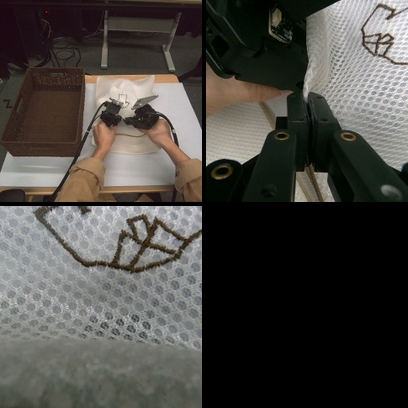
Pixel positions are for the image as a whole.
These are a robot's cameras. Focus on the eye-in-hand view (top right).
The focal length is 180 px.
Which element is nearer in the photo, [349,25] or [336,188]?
[336,188]

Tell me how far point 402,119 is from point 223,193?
0.415 ft

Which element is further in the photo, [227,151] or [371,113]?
[227,151]

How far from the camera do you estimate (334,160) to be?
0.073 metres

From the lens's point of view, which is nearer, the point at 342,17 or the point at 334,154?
the point at 334,154

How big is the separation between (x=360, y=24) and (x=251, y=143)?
153mm

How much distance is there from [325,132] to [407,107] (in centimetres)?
8.4

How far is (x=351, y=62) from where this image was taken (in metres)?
0.165

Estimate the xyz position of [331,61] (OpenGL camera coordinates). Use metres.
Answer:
(0.022, 0.035, -0.165)

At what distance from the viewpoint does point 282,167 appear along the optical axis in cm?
5.4

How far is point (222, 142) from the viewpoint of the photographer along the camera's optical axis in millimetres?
179

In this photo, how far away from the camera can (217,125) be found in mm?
185

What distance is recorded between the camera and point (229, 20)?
0.077 meters

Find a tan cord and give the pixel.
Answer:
[267,115]

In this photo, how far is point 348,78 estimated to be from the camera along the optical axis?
0.156 meters

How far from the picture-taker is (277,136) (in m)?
0.070

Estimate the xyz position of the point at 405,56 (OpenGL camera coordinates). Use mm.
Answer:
(77, 35, -151)
